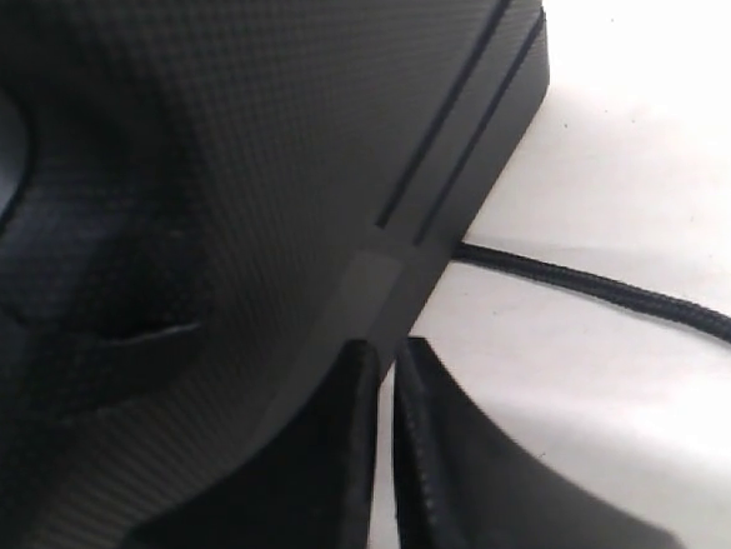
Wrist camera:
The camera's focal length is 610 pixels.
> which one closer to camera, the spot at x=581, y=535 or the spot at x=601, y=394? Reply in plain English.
Comparing the spot at x=581, y=535 with the spot at x=601, y=394, the nearer to the camera is the spot at x=581, y=535.
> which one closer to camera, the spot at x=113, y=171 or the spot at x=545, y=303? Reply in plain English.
Comparing the spot at x=113, y=171 with the spot at x=545, y=303, the nearer to the camera is the spot at x=113, y=171.
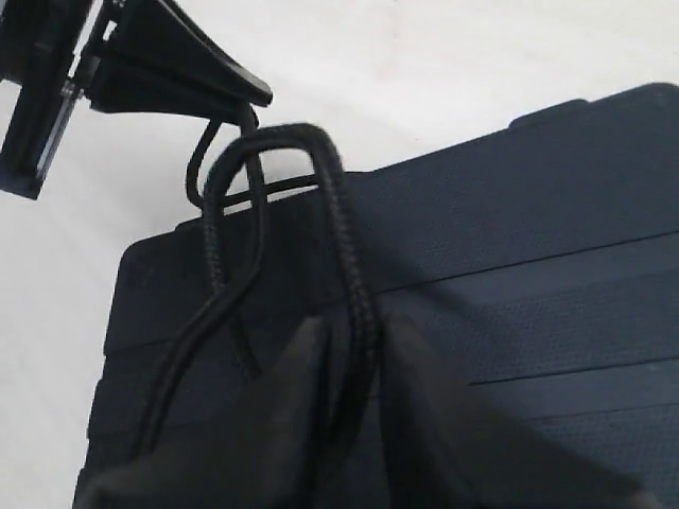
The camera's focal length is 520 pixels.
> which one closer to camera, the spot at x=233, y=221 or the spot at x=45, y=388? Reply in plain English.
Comparing the spot at x=233, y=221 with the spot at x=45, y=388, the nearer to the camera is the spot at x=233, y=221.
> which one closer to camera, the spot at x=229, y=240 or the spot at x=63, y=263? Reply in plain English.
Comparing the spot at x=229, y=240 with the spot at x=63, y=263, the nearer to the camera is the spot at x=229, y=240.
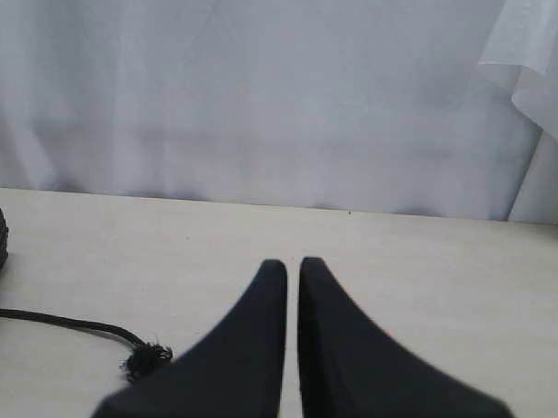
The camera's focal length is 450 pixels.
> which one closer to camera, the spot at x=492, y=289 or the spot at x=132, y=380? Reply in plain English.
Comparing the spot at x=492, y=289 with the spot at x=132, y=380, the nearer to the camera is the spot at x=132, y=380.
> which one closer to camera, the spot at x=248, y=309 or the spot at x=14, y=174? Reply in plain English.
Comparing the spot at x=248, y=309 with the spot at x=14, y=174, the nearer to the camera is the spot at x=248, y=309.
